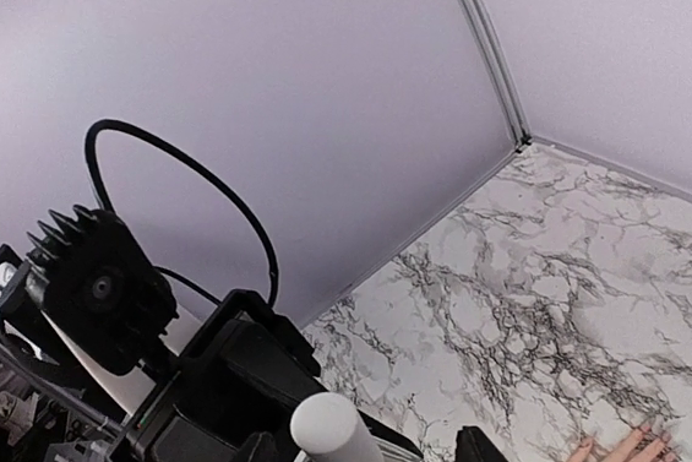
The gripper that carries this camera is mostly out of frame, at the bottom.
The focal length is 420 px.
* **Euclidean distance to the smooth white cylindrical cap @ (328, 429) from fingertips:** 0.015 m
